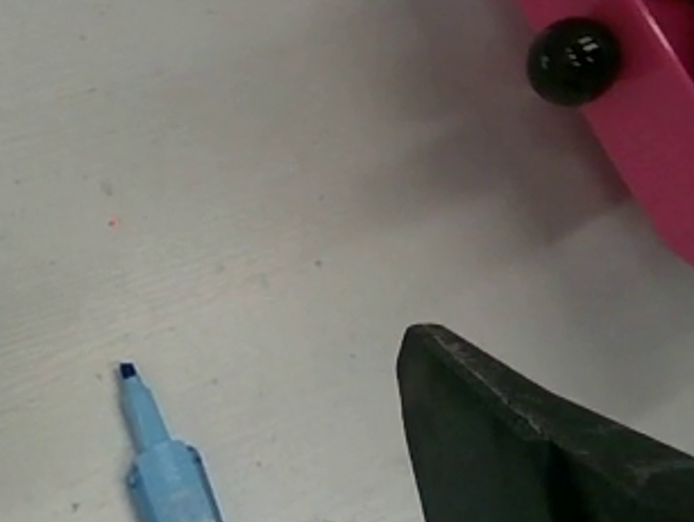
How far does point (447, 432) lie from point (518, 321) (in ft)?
0.874

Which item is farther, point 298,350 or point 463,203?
point 463,203

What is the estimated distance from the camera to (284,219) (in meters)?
0.359

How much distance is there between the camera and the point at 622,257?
0.418 m

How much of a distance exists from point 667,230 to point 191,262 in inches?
6.81

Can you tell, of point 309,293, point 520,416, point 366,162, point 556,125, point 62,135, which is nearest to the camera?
point 520,416

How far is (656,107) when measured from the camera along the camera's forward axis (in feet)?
1.053

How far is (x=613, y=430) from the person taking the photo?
10.4 centimetres

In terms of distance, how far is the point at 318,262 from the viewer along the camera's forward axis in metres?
0.360

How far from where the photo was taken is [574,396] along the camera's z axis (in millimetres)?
390

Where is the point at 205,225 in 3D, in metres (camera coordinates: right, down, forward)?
(-0.055, -0.014, 0.345)

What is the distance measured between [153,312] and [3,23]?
12.9 centimetres

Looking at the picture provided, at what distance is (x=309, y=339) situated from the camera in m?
0.350

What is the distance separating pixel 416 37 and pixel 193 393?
19.0 cm

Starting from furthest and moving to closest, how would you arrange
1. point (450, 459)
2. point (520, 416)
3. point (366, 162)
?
1. point (366, 162)
2. point (450, 459)
3. point (520, 416)

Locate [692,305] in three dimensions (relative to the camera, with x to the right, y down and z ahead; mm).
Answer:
(150, 19, 426)

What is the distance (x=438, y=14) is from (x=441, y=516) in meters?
0.319

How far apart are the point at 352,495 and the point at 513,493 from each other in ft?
0.808

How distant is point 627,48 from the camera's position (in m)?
0.318

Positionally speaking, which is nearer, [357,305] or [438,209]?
[357,305]

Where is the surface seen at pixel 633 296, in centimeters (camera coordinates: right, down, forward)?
(12.2, 1.5, 41.4)

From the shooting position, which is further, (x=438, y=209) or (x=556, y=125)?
(x=556, y=125)

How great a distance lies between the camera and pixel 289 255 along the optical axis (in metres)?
0.356
